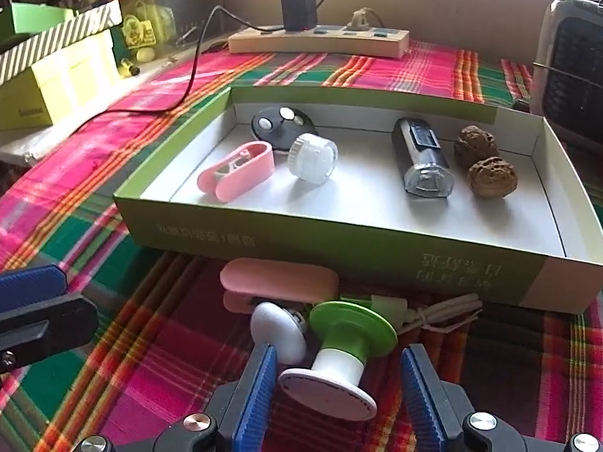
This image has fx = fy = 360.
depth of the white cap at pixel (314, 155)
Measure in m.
Somewhere near 0.196 metres.
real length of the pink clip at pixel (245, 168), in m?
About 0.048 metres, I think.
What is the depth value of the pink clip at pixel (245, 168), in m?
Maybe 0.198 metres.
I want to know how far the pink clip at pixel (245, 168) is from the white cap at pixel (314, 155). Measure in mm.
Somewhere around 40 millimetres.
